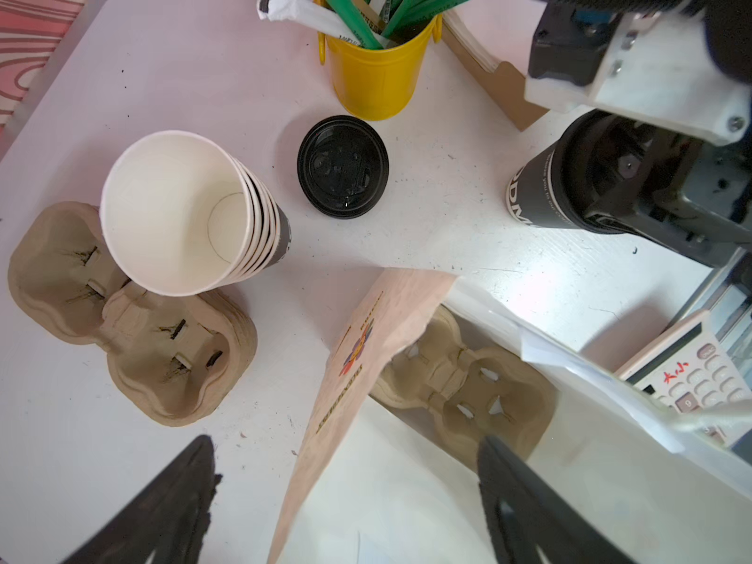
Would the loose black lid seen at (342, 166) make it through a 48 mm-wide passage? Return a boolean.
false

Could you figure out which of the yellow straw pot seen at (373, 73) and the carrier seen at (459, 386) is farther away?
the carrier

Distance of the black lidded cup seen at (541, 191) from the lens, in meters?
approx. 0.265 m

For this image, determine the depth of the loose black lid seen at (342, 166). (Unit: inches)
approx. 12.8 in

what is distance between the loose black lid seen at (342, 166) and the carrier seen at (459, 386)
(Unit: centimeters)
approx. 24.6 cm

